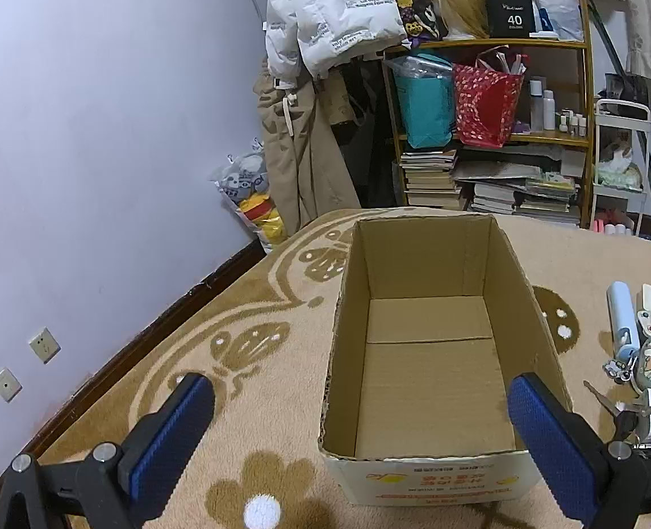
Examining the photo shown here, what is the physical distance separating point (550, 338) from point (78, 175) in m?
1.176

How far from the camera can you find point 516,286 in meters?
0.253

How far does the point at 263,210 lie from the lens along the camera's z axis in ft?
4.127

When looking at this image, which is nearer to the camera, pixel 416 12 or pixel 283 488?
pixel 283 488

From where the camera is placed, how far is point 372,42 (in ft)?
2.476

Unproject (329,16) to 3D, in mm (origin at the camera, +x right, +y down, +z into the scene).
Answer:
(-8, -614, 714)

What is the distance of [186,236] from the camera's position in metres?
1.209

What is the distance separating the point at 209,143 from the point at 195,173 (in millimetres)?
125

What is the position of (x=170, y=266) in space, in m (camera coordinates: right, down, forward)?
(-0.560, 0.005, 1.178)

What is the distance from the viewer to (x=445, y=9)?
2.865ft

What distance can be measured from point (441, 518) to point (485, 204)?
1106 millimetres

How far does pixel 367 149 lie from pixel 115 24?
1.061 metres

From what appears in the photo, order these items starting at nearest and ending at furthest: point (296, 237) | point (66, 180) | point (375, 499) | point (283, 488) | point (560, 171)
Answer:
point (375, 499), point (283, 488), point (296, 237), point (66, 180), point (560, 171)

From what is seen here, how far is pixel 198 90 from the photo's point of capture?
3.684ft

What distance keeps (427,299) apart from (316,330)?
5.38 inches

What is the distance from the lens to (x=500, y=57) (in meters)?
0.766

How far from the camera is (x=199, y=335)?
0.462 metres

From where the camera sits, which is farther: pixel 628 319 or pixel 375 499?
pixel 628 319

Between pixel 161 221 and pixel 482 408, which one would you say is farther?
pixel 161 221

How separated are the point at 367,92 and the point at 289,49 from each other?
41.9 cm

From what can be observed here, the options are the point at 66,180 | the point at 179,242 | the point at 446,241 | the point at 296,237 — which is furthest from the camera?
the point at 179,242

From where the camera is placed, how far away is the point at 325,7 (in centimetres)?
70.8

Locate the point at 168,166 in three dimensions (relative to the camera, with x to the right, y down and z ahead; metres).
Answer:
(-0.550, -0.340, 1.105)
